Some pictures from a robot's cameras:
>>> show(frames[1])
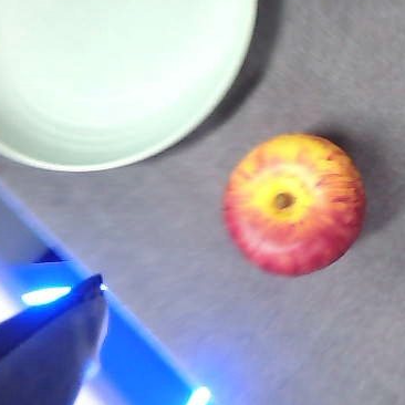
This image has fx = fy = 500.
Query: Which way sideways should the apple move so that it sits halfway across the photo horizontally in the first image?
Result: left
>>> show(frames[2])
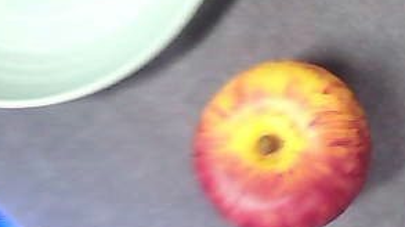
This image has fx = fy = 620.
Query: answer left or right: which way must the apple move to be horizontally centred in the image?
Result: left
